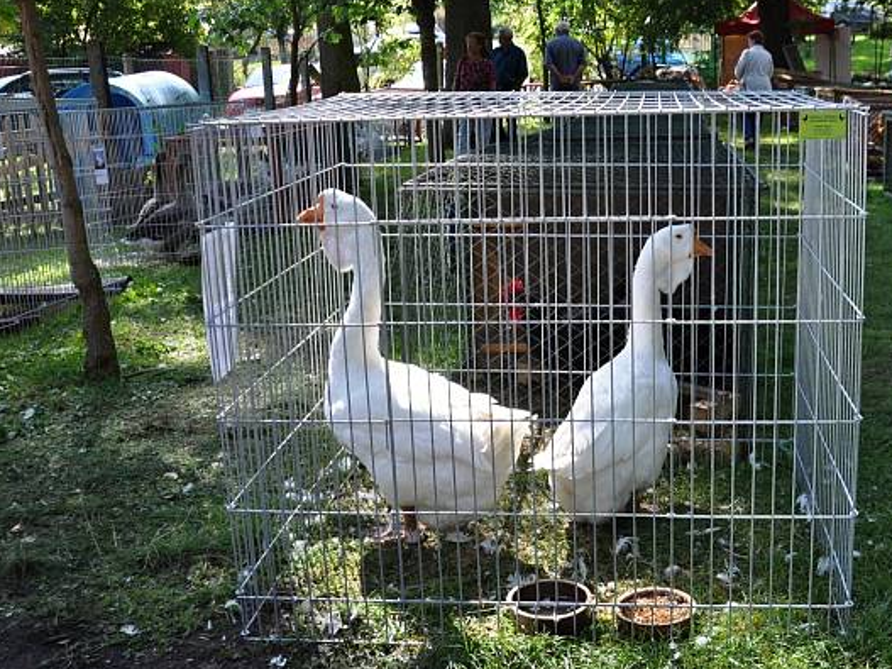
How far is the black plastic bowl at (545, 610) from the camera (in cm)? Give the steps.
Opposite edges: (506, 600), (595, 609)
Actual size: about 30.6 cm
Apparent size = sqrt((595 - 506)^2 + (609 - 600)^2) = 89 px
Focal length: about 1050 px
Depth = focal length * actual size / apparent size = 1050 * 30.6 / 89 = 361.0 cm
